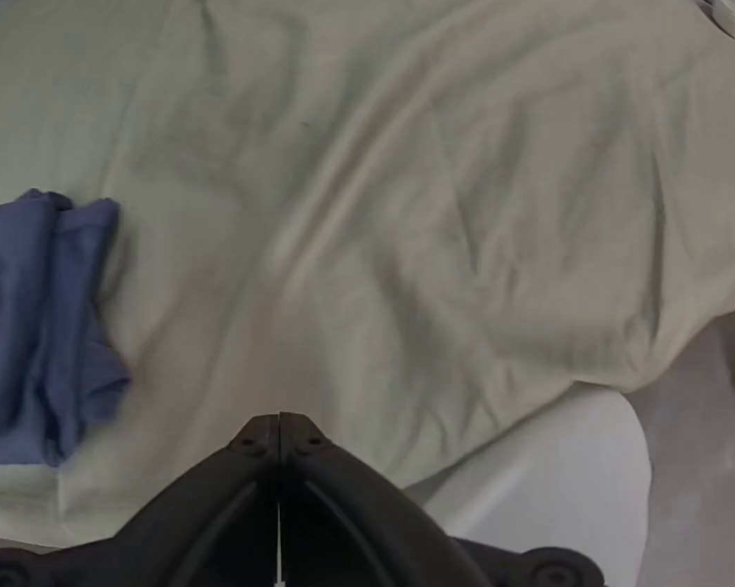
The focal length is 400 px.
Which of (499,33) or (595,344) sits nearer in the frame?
(595,344)

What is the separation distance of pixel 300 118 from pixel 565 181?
15.3 centimetres

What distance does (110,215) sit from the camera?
191 mm

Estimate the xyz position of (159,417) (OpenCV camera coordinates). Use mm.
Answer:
(-96, 62, 165)

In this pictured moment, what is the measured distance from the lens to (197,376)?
0.171m

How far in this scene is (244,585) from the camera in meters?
0.067

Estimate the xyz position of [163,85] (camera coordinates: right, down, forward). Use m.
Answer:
(-0.148, -0.158, 0.242)

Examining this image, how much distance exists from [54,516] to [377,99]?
0.994ft

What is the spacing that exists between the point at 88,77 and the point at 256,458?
0.375 metres

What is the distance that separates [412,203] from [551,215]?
0.231ft

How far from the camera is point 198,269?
189 millimetres

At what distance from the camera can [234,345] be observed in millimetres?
175

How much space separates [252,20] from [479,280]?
0.870 feet

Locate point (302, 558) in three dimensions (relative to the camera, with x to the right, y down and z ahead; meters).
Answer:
(-0.011, 0.060, 0.077)

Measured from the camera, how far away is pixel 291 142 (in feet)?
0.692

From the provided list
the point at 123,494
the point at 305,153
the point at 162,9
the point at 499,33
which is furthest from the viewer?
the point at 162,9

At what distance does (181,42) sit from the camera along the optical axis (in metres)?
0.259

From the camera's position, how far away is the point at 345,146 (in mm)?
205

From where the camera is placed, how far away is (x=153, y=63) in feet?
0.833

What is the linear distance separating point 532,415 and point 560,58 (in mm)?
220

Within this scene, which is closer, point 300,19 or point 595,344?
point 595,344

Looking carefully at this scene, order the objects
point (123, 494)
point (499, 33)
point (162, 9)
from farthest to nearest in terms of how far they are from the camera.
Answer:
point (162, 9)
point (499, 33)
point (123, 494)

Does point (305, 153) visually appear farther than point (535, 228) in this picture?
Yes
